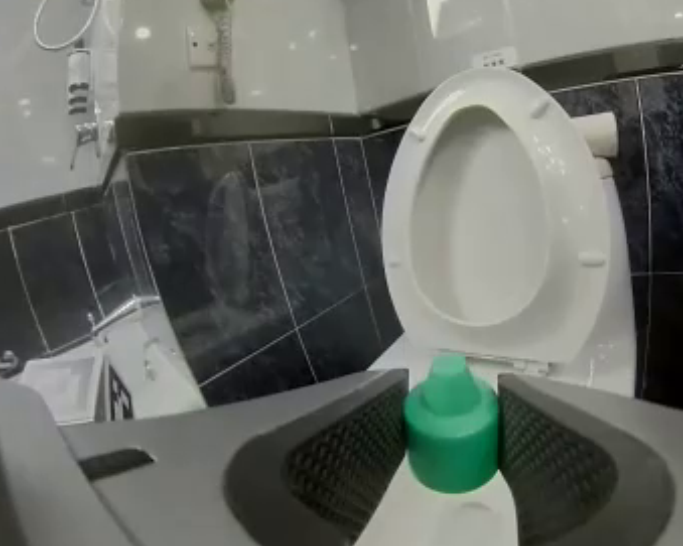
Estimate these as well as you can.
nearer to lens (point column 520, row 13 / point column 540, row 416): point column 540, row 416
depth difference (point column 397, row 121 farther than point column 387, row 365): 16.2 cm
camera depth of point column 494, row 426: 9.6 cm
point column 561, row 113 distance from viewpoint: 27.6 cm
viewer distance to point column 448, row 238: 46.5 cm
